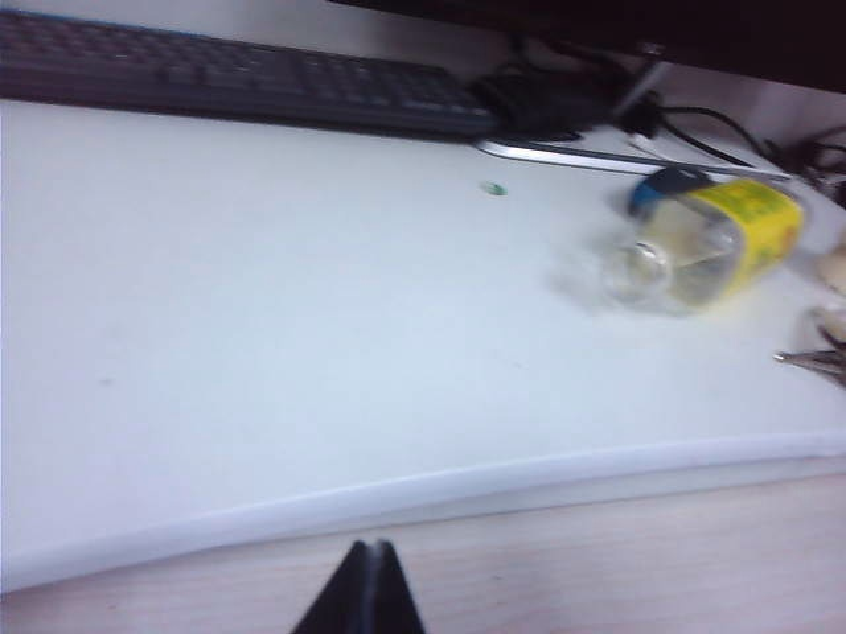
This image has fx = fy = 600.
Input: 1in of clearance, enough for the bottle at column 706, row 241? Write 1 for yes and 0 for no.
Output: 0
